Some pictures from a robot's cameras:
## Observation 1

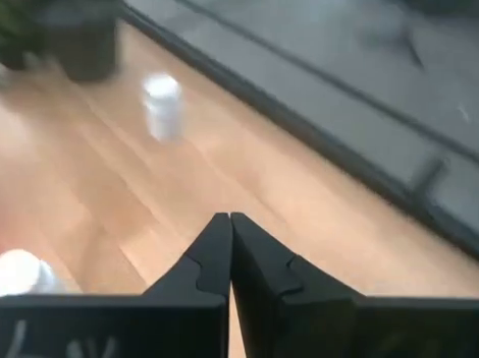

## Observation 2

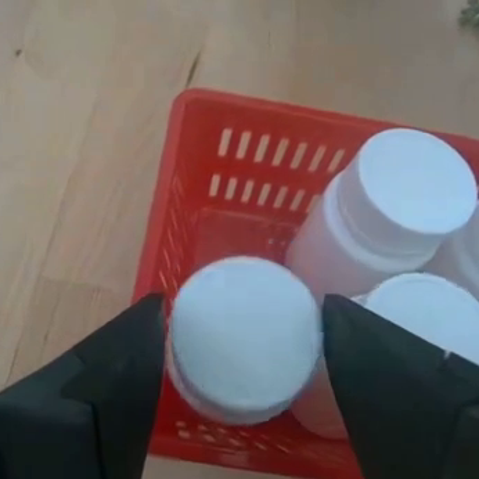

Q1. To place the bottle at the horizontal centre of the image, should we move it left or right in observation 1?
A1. right

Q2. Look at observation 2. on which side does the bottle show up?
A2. right

